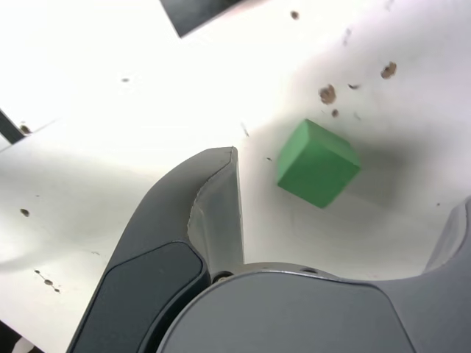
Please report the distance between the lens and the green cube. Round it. Approx. 18cm.
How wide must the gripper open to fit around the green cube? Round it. Approx. 5cm.
